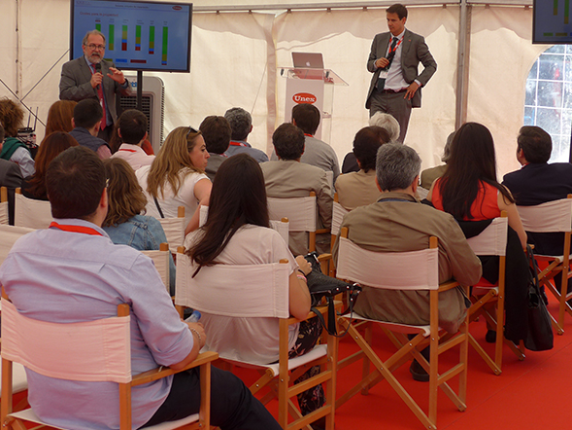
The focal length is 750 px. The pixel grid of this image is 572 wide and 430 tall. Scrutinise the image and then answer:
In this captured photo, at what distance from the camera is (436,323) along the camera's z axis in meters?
3.04

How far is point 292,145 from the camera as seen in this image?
4239mm

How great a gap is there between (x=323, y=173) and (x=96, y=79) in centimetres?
288

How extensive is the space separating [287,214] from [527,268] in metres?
1.30

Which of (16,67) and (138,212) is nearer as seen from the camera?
(138,212)

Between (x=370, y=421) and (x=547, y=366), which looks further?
(x=547, y=366)

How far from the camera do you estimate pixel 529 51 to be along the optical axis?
26.0ft

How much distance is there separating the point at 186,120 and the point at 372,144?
20.3ft

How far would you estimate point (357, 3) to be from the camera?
858cm

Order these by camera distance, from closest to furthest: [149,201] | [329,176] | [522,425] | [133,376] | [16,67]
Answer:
[133,376]
[522,425]
[149,201]
[329,176]
[16,67]

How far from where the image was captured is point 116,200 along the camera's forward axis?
281 centimetres

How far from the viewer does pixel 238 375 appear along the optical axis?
143 inches

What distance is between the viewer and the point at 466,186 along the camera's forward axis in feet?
12.1

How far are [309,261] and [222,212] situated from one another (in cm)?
44

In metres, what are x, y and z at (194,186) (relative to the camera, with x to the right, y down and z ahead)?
(-0.47, -0.15, 3.87)

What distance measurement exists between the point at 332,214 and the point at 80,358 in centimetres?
247

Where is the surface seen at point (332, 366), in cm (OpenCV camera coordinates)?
(17, 56, 280)

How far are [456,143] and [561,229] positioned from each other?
1.03 m

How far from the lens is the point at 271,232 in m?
2.55

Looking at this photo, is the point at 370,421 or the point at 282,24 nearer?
the point at 370,421

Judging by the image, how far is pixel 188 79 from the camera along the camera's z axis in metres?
9.79

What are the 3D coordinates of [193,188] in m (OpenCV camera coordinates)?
(-0.47, -0.14, 3.87)

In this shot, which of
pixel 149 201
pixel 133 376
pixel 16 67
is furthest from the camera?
pixel 16 67
